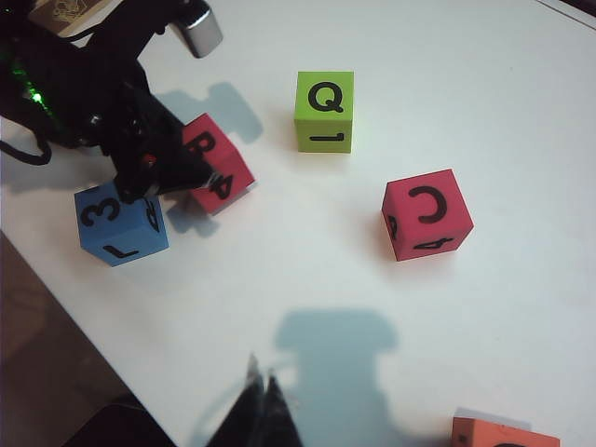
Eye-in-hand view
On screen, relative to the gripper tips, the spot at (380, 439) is lower.
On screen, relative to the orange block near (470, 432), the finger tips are higher.
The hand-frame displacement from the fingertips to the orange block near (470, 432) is 11.0 centimeters right, 16.5 centimeters down and 9.5 centimeters forward.
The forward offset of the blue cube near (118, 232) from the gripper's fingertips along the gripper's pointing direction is 20.8 centimeters.
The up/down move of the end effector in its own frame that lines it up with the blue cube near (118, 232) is 9.5 centimeters down.
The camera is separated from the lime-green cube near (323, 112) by 35.7 centimeters.
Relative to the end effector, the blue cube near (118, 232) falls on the left.
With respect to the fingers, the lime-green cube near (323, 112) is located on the right.
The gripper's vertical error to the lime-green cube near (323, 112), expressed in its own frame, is 2.6 centimeters down.
